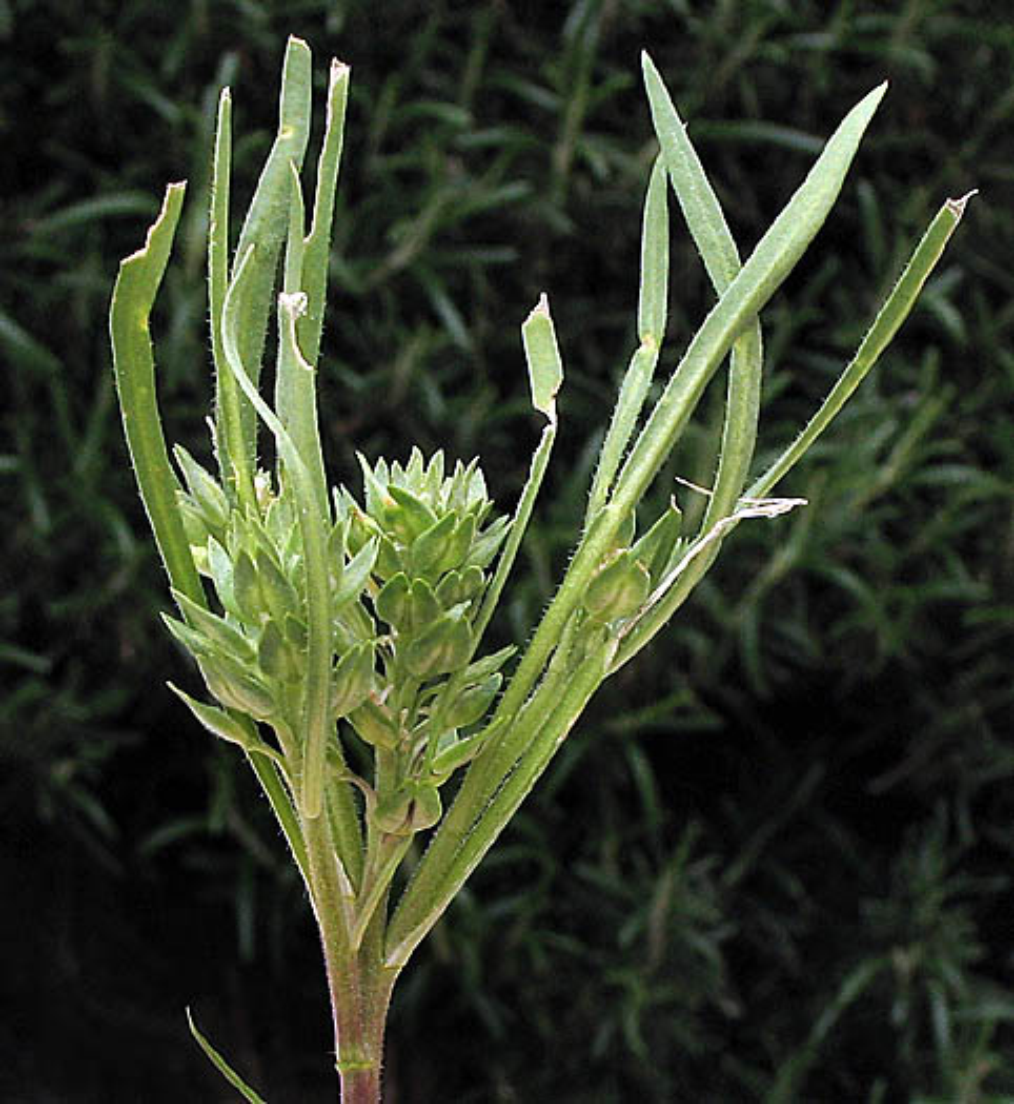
what is distance between the surface at <303, 638> and the seed pod seen at <617, 587>
Answer:
about 0.022 m
How far from the camera would you say the narrow green leaf seen at <743, 345> is?
Answer:
about 0.160 m
In three-dimensional space, how far apart are the narrow green leaf seen at <743, 345> and the green plant stem seen at <350, 972>?
Answer:
about 0.052 m
Where along the depth axis is the seed pod seen at <617, 587>, counting from the camera?
Answer:
about 0.155 m
Guess how far the surface at <303, 638> is from the lens.
Answer:
about 0.150 m
